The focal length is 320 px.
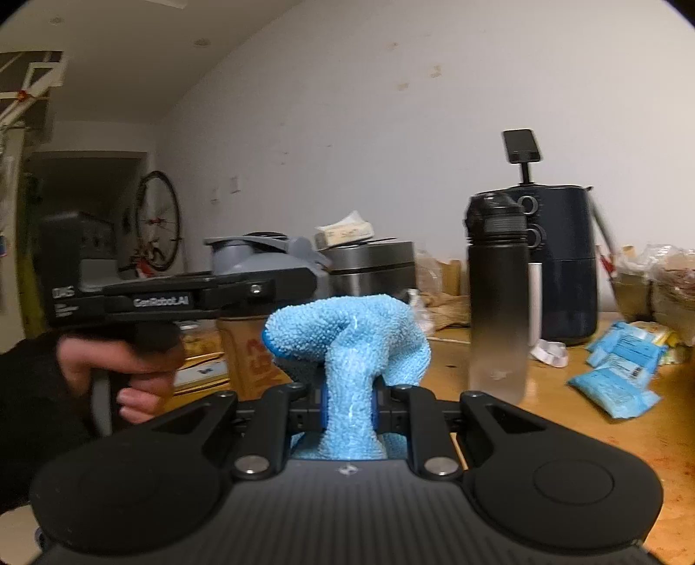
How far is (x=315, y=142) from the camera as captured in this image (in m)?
1.294

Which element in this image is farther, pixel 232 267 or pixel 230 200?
pixel 230 200

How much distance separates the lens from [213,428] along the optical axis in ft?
0.219

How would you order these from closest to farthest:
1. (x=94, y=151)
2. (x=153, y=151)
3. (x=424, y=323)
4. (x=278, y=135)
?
(x=424, y=323)
(x=278, y=135)
(x=94, y=151)
(x=153, y=151)

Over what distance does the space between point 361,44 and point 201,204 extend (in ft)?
4.593

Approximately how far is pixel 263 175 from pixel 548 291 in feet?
4.644

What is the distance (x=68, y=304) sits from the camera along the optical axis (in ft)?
0.477

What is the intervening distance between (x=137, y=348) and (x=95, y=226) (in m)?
0.093

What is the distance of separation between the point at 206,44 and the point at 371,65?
49.72 inches

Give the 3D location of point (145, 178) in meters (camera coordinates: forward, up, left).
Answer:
(2.178, 0.951, 1.658)

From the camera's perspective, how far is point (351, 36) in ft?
3.577

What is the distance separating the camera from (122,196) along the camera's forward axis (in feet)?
9.003

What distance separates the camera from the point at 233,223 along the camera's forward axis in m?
1.712

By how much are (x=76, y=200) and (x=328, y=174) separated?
3413mm

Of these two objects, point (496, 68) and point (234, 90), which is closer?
point (496, 68)

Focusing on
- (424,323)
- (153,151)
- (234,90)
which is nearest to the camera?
(424,323)

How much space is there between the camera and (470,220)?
0.321 meters

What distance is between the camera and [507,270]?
309mm

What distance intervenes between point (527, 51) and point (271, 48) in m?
1.331

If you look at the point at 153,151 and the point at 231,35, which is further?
the point at 153,151

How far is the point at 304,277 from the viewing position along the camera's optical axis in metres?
0.197

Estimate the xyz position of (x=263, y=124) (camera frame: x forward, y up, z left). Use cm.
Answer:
(147.7, 87.3, 43.1)

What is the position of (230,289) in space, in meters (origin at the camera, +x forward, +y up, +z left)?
(0.159, 0.002, 0.059)
